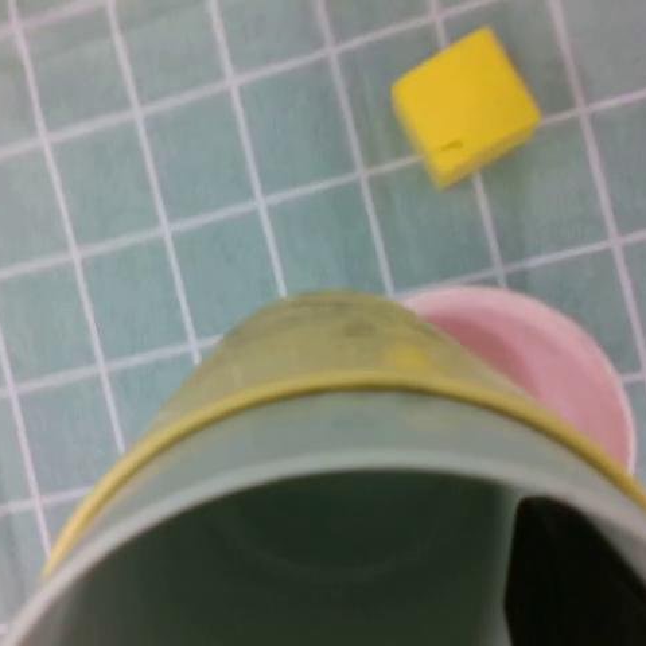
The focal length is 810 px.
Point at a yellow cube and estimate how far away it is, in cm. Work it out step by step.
Position in the image: (464, 108)
Edge pixels: (434, 56), (493, 157)
Apparent span = sqrt((493 - 434)**2 + (157 - 56)**2) = 117 px
True span ~ 3.9 cm
Distance from the camera = focal length * true span / apparent span = 810 * 3.9 / 117 = 27.0 cm
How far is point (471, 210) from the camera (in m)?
0.29
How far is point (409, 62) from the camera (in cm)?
29.8
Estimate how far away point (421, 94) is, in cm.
27.0
